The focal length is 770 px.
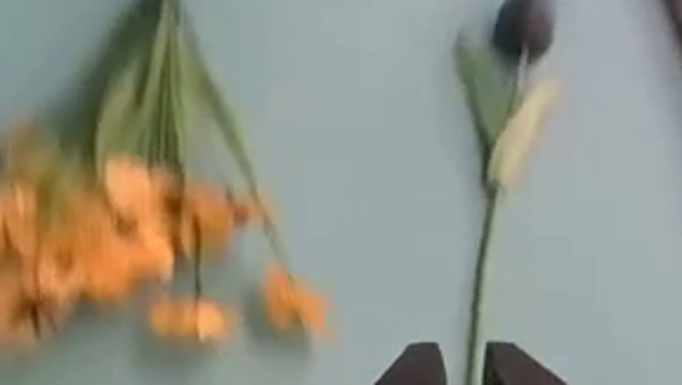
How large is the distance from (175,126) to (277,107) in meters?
0.07

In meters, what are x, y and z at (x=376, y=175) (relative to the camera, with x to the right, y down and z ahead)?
(0.017, -0.007, 0.357)

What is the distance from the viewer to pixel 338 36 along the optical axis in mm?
408

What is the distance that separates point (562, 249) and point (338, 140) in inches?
4.92

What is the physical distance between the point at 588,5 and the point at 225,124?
1.035 ft

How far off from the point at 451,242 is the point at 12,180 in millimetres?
185

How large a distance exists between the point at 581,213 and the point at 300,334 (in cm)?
18.5

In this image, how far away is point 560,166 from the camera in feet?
1.37

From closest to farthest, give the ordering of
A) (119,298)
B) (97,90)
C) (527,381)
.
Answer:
(527,381) → (119,298) → (97,90)

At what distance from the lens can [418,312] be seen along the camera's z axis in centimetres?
31.8

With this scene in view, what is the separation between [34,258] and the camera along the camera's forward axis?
24.1 cm

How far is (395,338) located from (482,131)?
0.15m

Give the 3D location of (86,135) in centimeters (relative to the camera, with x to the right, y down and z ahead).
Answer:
(-9.3, -2.0, 29.2)

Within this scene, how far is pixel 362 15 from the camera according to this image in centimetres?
42.7

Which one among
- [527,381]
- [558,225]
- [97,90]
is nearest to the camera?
[527,381]

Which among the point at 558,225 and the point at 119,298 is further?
the point at 558,225

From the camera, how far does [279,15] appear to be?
1.312 ft

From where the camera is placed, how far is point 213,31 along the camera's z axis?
37.3 cm

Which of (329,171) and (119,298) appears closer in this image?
(119,298)

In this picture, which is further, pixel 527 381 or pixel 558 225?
pixel 558 225

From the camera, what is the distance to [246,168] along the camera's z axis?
33.0 cm

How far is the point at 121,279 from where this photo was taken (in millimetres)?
255

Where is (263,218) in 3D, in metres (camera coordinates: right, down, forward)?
(-0.031, 0.011, 0.317)
